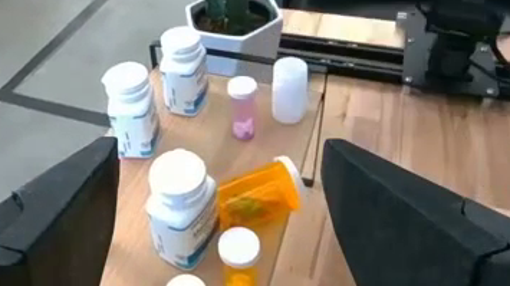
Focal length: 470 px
Report the depth value at the orange medicine bottle at [257, 197]. In millimeters, please. Answer: 365 mm
please estimate depth for the white bottle at [125, 78]
In millimeters, please. Answer: 416 mm
Jaw opening for the white bottle at [125, 78], in millimeters? Answer: 40 mm
What is the real-world size of the white bottle at [125, 78] at its longest, in millimeters? Answer: 90 mm
